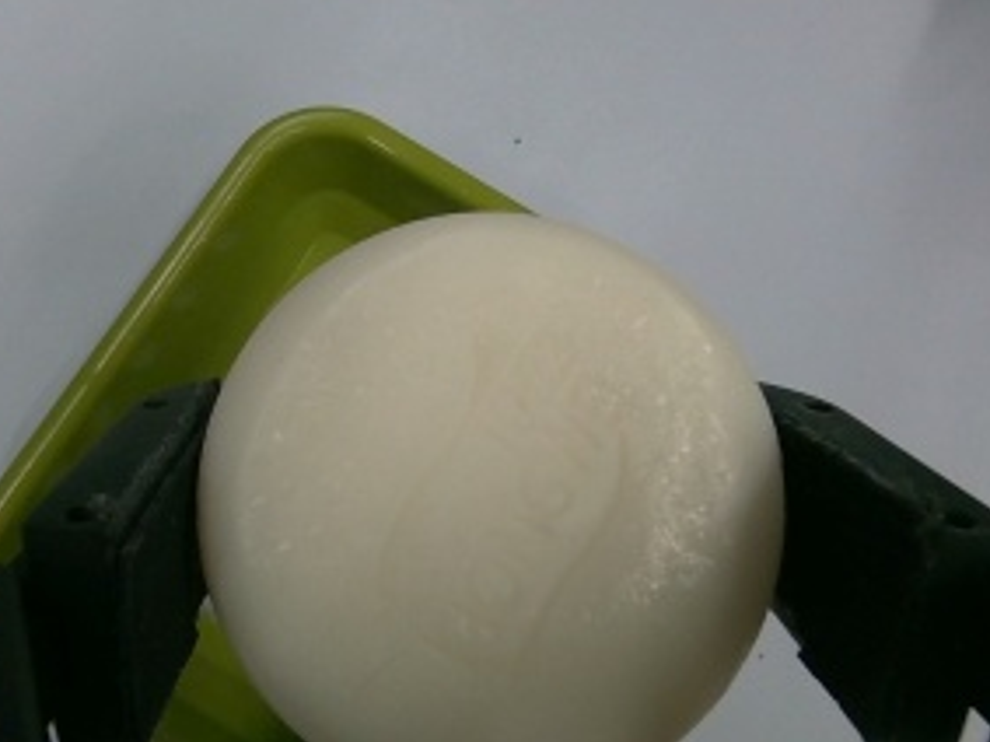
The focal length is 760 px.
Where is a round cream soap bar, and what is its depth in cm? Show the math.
Position in the image: (488, 481)
Edges: (201, 505), (781, 505)
Span in the image = 781 - 201 = 580 px
Actual span ≈ 6.1 cm
Depth = focal length × actual span / span in the image = 760 × 6.1 / 580 = 8.0 cm
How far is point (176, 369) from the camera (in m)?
0.163
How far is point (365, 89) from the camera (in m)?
0.202
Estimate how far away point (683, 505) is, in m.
0.076
